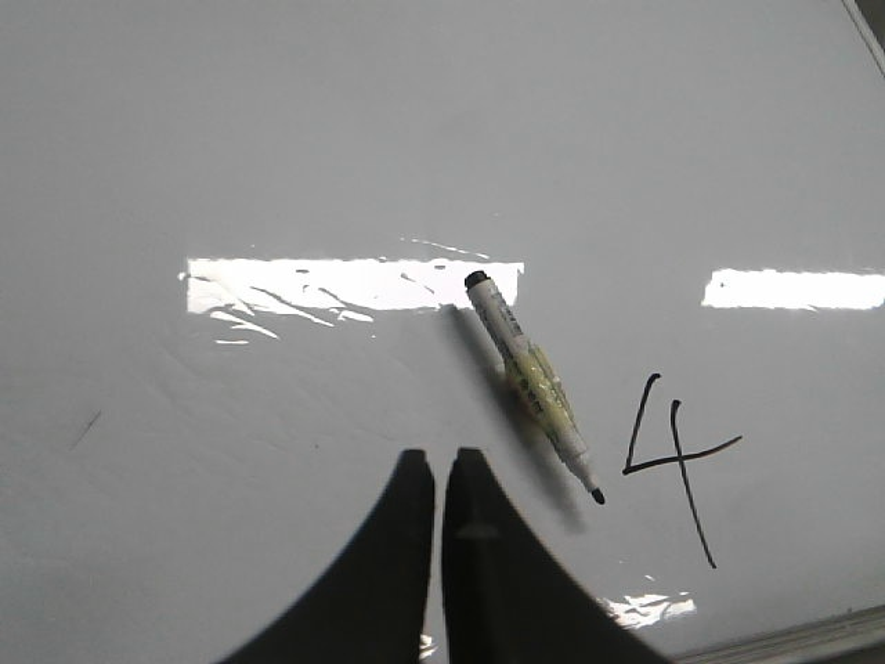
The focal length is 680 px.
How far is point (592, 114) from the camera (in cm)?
45.6
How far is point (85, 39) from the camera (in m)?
0.34
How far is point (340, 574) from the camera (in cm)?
7.6
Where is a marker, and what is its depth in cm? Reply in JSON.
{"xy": [530, 372], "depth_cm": 33.9}
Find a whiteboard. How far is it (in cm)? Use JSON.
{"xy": [606, 152], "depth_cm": 44.6}
